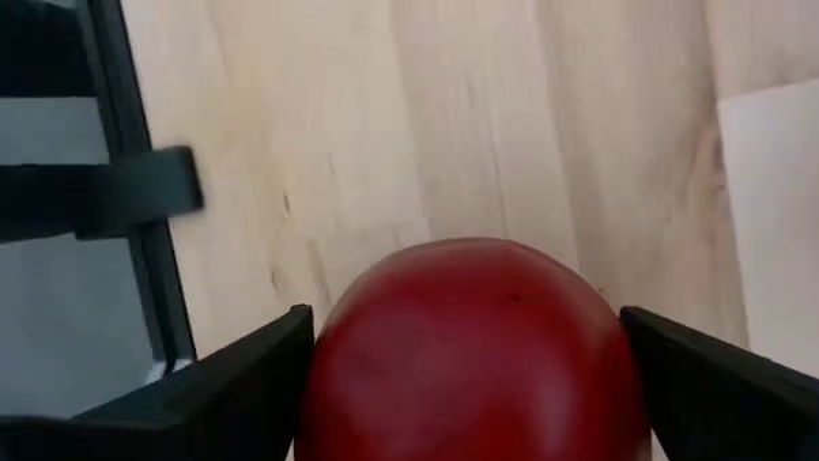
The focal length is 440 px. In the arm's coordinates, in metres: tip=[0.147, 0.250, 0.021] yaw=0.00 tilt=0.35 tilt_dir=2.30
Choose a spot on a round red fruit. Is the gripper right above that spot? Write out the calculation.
Round red fruit: at (468, 367)
Going straight down, the gripper lands at: (473, 321)
Error right in the picture ≈ 0.005 m
Error up in the picture ≈ 0.002 m
Picture right, in the arm's axes = (cos(yaw), sin(yaw)) = (cos(0.00), sin(0.00)) = (1.000, 0.000)
Picture up, in the arm's axes = (-sin(yaw), cos(yaw)) = (0.000, 1.000)
Move = error right × picture right + error up × picture up = 0.005 × (1.000, 0.000) + 0.002 × (0.000, 1.000) = (0.005, 0.002) m
Goal = tip + move = (0.147, 0.250) + (0.005, 0.002) = (0.152, 0.252) m
Length of the move = √(0.005² + 0.002²) = 0.005 m
Lined up (within 0.02 m)? 0.005 < 0.02, so yes
